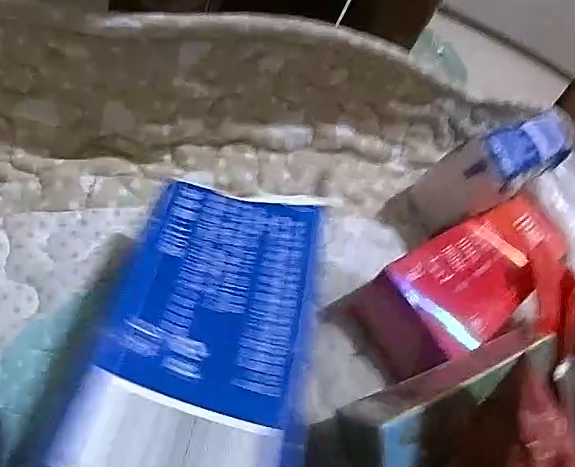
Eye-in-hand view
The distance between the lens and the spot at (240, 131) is seven inches.
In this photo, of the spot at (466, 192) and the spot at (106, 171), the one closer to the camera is the spot at (106, 171).
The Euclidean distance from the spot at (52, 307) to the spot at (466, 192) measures six inches.
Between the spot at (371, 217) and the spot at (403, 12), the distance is three inches.
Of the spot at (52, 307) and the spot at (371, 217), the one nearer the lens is the spot at (52, 307).
